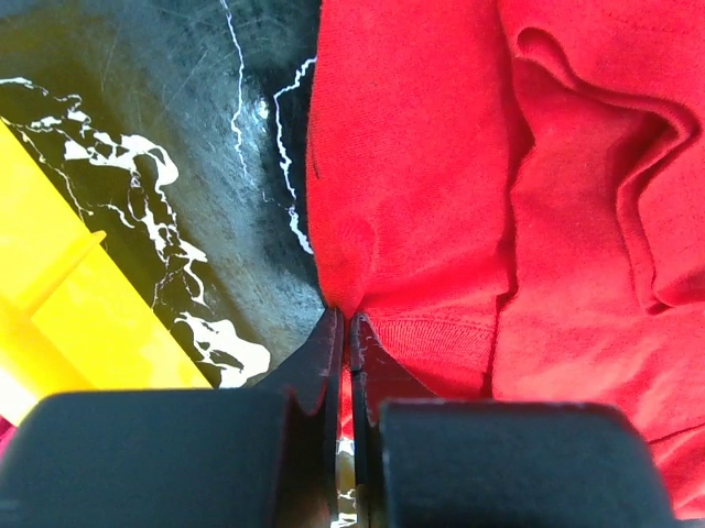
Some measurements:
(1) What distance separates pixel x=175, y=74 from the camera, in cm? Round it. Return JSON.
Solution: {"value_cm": 11}
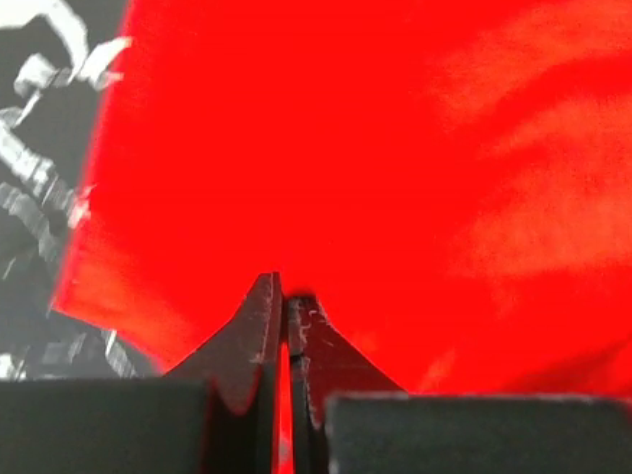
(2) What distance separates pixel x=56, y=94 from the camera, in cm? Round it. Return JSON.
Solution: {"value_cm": 18}
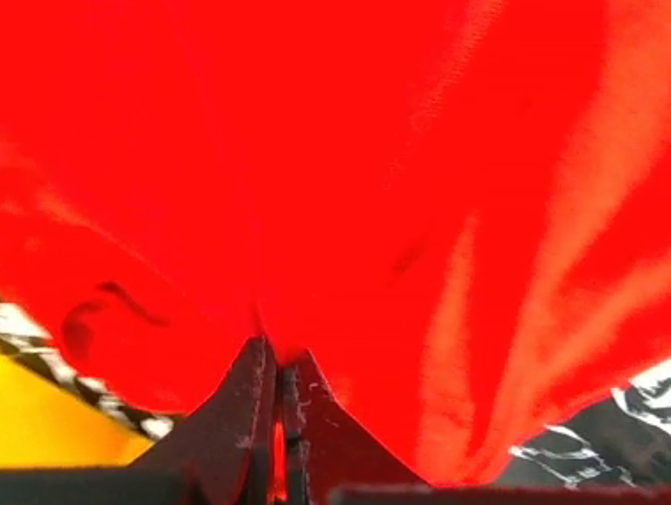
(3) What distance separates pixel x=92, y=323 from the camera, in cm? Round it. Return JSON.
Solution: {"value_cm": 23}
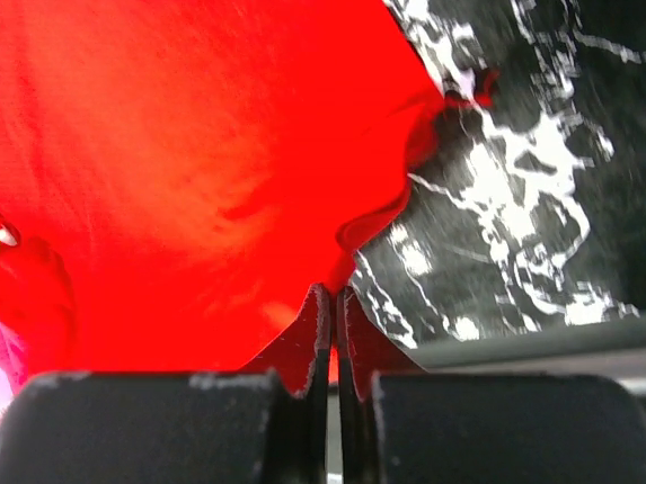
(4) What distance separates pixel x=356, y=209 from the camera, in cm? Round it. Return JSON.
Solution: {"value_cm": 23}
